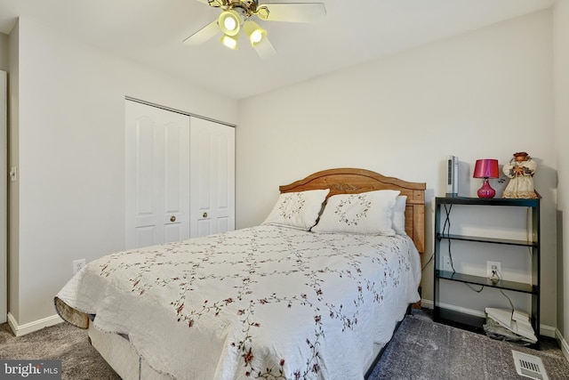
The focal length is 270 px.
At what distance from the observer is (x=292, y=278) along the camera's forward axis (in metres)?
1.20

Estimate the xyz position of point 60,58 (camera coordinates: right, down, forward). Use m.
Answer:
(-1.90, -1.12, 2.26)

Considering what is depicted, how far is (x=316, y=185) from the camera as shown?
3.07m

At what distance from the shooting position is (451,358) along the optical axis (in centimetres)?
170

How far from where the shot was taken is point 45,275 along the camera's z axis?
7.13ft

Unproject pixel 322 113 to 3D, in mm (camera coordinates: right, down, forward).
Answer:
(446, -902, 3129)

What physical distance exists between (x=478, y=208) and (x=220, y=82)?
3.04 metres

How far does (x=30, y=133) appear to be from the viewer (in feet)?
6.85

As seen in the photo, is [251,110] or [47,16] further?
[251,110]

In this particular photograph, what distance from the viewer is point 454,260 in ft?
7.61

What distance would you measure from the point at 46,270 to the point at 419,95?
3594 millimetres

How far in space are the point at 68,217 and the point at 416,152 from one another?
3175mm

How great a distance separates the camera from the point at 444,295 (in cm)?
237

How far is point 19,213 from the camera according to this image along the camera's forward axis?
2.04 m

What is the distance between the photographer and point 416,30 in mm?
2242

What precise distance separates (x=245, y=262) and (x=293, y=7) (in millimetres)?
1542

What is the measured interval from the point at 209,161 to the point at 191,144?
1.09 ft

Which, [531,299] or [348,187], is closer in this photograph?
[531,299]

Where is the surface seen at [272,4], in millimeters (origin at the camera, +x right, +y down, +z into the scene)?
(-78, -1203, 1718)

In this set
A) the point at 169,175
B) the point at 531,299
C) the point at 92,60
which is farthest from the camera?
the point at 169,175

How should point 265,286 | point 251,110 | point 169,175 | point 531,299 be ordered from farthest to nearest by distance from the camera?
point 251,110 > point 169,175 > point 531,299 > point 265,286

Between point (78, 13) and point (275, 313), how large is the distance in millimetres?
2592

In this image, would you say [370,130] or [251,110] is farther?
[251,110]
